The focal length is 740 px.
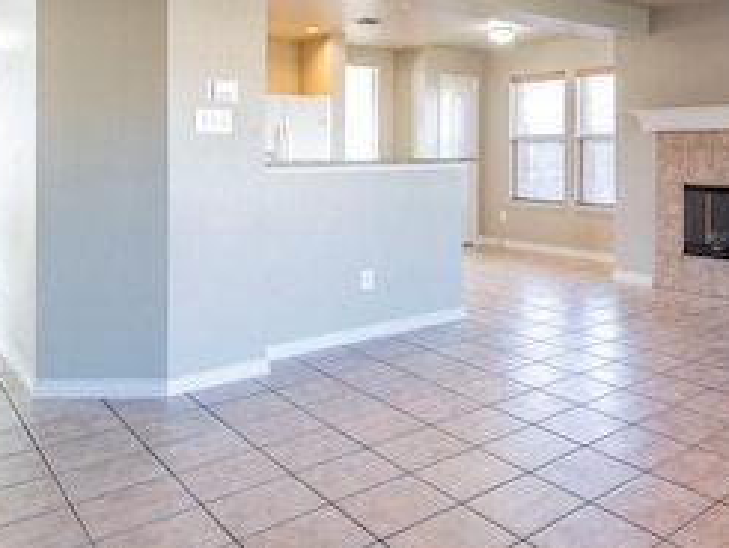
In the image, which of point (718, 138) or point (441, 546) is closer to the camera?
point (441, 546)

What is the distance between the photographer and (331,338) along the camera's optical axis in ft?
16.1

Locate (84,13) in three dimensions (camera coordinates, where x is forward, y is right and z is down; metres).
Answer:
(4.07, -1.32, -1.33)

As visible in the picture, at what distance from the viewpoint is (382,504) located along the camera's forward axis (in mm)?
2832

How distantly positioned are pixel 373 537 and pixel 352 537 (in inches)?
2.7

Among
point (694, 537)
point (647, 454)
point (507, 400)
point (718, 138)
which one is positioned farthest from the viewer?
point (718, 138)

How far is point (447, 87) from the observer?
8999mm

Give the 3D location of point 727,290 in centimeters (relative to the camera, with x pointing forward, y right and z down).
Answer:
(549, 289, 17)

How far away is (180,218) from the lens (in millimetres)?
4182

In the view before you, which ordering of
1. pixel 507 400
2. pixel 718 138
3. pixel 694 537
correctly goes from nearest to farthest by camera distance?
1. pixel 694 537
2. pixel 507 400
3. pixel 718 138

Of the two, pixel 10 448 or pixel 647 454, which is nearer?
pixel 647 454

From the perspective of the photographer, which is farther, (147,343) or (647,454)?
(147,343)

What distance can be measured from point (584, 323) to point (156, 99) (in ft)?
9.94

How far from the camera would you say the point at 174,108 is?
13.4ft

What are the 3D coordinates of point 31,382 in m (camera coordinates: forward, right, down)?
(4.51, -1.56, 0.48)

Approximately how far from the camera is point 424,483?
2947 millimetres

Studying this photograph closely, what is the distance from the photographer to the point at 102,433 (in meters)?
3.84

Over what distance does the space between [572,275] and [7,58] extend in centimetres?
471

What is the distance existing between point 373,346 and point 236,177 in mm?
1350

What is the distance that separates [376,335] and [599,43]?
171 inches

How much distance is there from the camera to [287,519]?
9.28ft

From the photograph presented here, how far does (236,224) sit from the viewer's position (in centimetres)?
436

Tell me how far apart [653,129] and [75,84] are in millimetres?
4282
